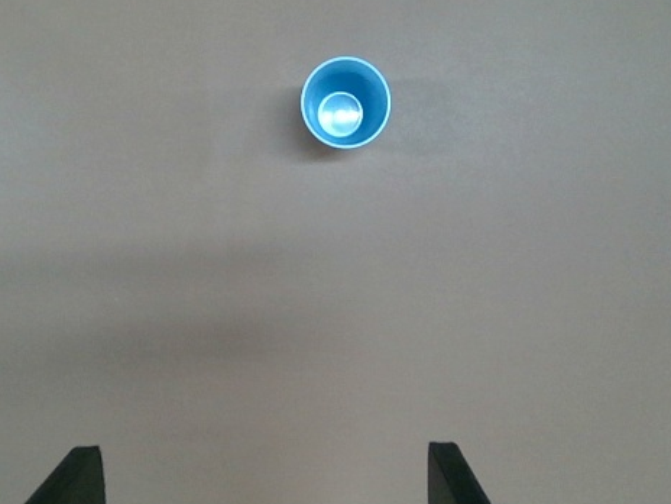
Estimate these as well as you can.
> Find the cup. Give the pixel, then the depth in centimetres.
(x=346, y=102), 57.6 centimeters
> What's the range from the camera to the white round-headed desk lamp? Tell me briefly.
I can't answer that: there isn't a white round-headed desk lamp in the photo.
